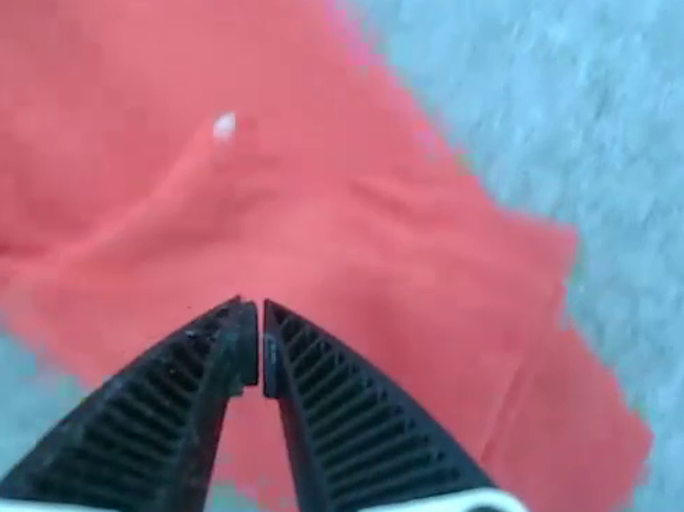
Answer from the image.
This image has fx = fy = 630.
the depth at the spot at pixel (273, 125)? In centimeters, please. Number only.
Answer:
15.9
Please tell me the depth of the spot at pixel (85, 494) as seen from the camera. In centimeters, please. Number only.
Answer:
8.0
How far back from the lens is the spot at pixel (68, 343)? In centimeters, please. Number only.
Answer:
16.3
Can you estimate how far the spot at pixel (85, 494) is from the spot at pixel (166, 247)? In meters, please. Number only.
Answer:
0.085
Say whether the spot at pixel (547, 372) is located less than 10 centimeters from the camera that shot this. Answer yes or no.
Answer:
no
